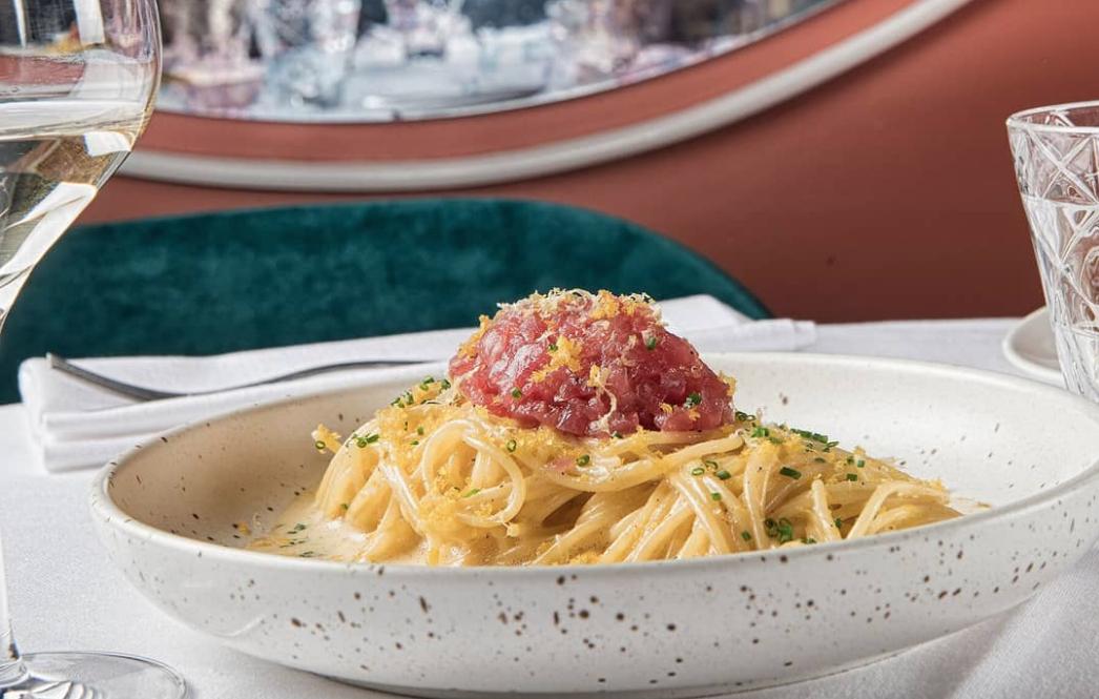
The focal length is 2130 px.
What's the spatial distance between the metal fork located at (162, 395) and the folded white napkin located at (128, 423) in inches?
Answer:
1.3
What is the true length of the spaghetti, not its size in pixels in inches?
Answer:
6.2
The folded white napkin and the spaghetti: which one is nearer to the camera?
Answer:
spaghetti
